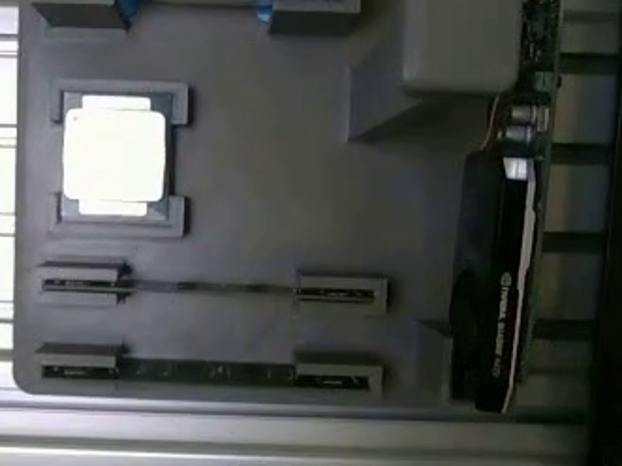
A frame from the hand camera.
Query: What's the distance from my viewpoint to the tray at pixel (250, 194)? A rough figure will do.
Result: 321 mm.
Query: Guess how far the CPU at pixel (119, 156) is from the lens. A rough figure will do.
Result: 302 mm.
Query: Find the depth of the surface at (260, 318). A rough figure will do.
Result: 323 mm.
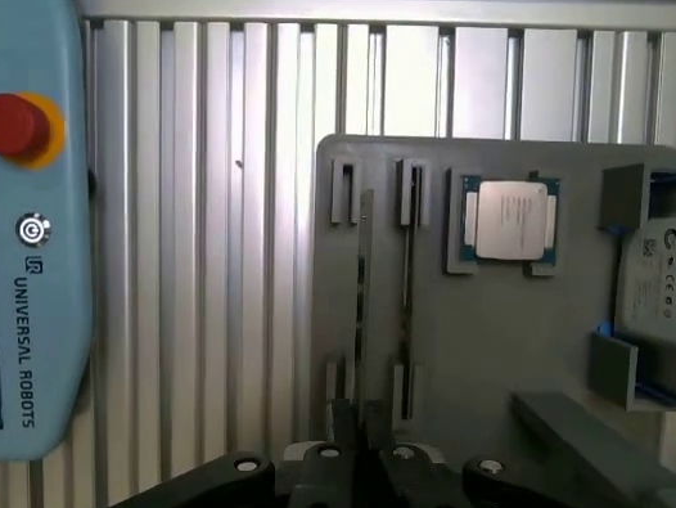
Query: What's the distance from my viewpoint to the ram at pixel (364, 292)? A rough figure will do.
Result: 288 mm.
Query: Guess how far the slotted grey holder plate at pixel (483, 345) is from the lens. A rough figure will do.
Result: 293 mm.
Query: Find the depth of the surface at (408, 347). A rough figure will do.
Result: 286 mm.
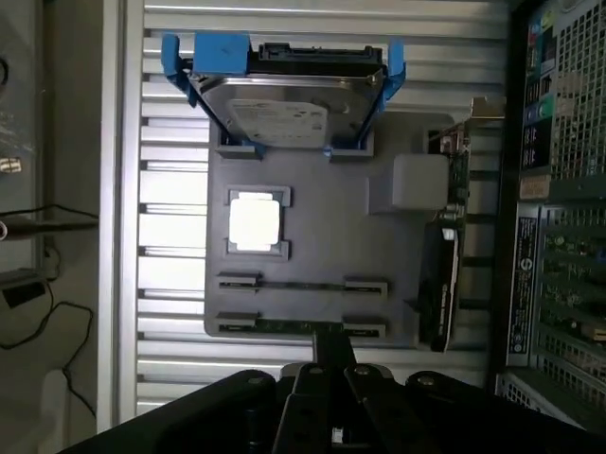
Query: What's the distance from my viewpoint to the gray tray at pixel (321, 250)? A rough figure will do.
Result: 332 mm.
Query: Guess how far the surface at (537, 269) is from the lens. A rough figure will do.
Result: 314 mm.
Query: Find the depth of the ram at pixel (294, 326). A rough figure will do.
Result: 334 mm.
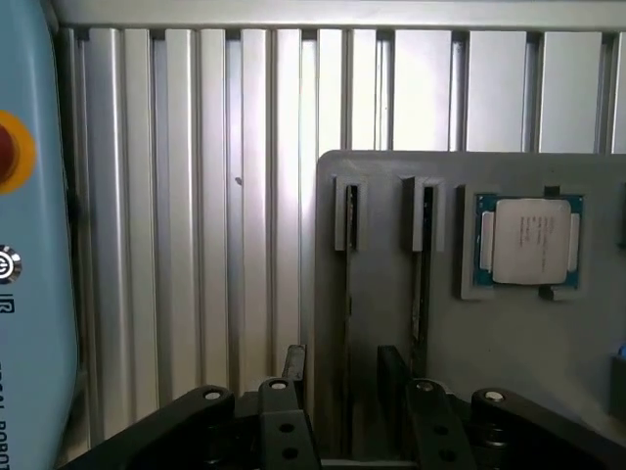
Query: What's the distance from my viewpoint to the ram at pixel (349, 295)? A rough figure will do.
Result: 204 mm.
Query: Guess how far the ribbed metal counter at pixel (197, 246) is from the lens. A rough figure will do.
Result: 215 mm.
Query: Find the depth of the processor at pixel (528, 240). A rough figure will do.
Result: 189 mm.
